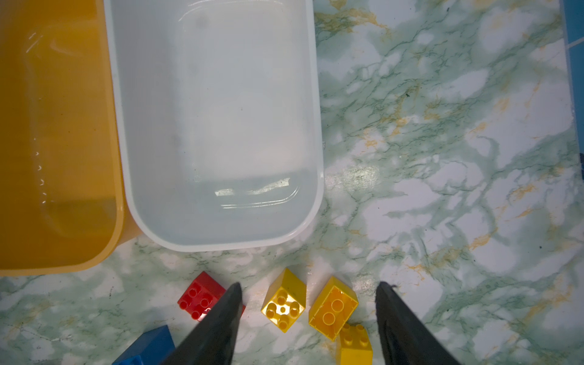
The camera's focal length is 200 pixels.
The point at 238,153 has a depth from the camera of twenty-two centimetres.
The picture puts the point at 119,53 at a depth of sixteen centimetres.
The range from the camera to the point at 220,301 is eight centimetres.
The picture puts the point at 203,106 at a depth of twenty-two centimetres.
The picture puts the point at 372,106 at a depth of twenty-two centimetres.
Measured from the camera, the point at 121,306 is twenty-four centimetres away.
